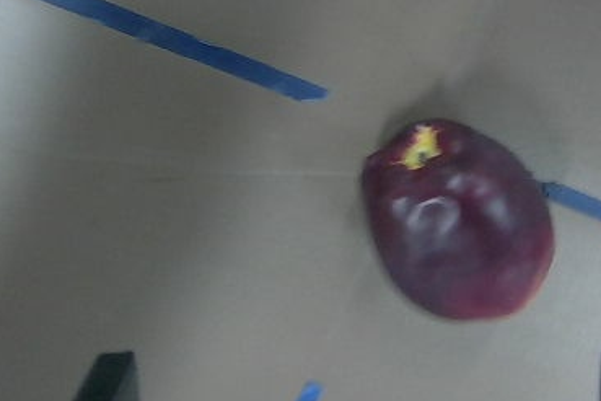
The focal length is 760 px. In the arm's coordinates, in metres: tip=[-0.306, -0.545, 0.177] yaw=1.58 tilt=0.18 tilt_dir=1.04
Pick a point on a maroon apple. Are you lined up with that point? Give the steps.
Maroon apple: at (458, 217)
Where the gripper would land: (272, 139)
Gap right in the picture: about 0.074 m
Gap up in the picture: about -0.029 m
Picture right, in the arm's axes = (cos(yaw), sin(yaw)) = (cos(1.58), sin(1.58)) = (-0.009, 1.000)
Picture up, in the arm's axes = (-sin(yaw), cos(yaw)) = (-1.000, -0.009)
Move = gap right * picture right + gap up * picture up = 0.074 * (-0.009, 1.000) + (-0.029) * (-1.000, -0.009) = (0.028, 0.074) m
Goal = tip + move = (-0.306, -0.545) + (0.028, 0.074) = (-0.278, -0.471) m
Distance to move = sqrt(0.028^2 + 0.074^2) = 0.079 m
Lined up (within 0.02 m)? 0.079 >= 0.02, so no
